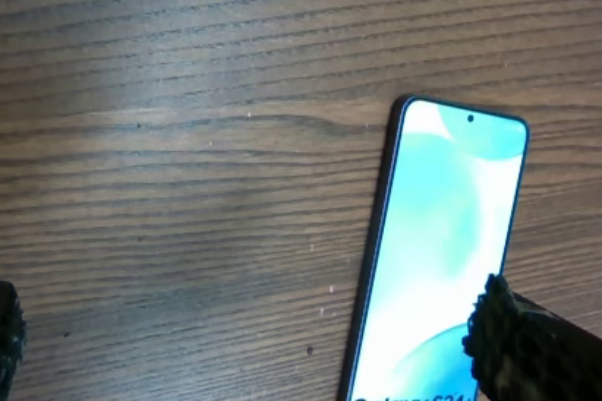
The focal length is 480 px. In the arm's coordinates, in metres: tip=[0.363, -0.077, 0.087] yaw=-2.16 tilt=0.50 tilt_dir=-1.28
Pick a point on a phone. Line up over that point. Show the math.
Phone: pixel (454, 145)
Going straight down, the gripper lands at: (172, 209)
Gap right in the picture ≈ 0.127 m
Gap up in the picture ≈ 0.024 m
Picture right, in the arm's axes = (cos(yaw), sin(yaw)) = (cos(-2.16), sin(-2.16)) = (-0.556, -0.831)
Picture up, in the arm's axes = (-sin(yaw), cos(yaw)) = (0.831, -0.556)
Move = gap right × picture right + gap up × picture up = 0.127 × (-0.556, -0.831) + 0.024 × (0.831, -0.556) = (-0.051, -0.119) m
Target = tip + move = (0.363, -0.077) + (-0.051, -0.119) = (0.312, -0.196) m
Length of the move = √((-0.051)² + (-0.119)²) = 0.129 m
Already lined up (within 0.02 m)? 0.129 ≥ 0.02, so no
